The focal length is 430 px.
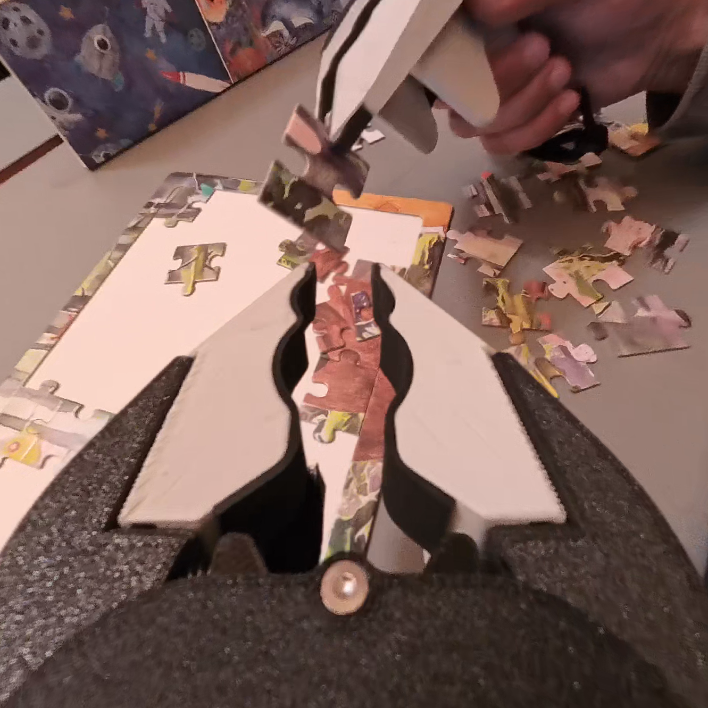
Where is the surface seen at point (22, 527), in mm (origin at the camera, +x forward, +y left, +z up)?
(65, 48, -24)

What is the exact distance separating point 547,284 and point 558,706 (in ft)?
0.709

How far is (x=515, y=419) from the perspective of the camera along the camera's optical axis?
0.265 ft

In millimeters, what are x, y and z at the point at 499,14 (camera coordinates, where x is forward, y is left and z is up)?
(141, -52, 122)

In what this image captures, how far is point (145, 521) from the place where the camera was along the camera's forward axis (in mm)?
66

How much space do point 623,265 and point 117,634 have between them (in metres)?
0.264

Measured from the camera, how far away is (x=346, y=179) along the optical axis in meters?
0.130

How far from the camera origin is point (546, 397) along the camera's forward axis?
86 millimetres

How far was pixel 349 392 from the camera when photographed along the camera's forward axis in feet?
0.704

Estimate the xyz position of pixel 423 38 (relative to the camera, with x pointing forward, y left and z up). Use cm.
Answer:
(12.2, -2.1, 9.7)

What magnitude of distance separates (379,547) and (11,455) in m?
0.185

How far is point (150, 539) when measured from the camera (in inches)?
2.50

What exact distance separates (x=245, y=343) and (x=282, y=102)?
33.6cm

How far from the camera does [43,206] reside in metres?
0.315

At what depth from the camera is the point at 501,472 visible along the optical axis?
0.072m

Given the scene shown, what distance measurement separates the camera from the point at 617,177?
0.264m

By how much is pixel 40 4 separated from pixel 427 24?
1.001 ft
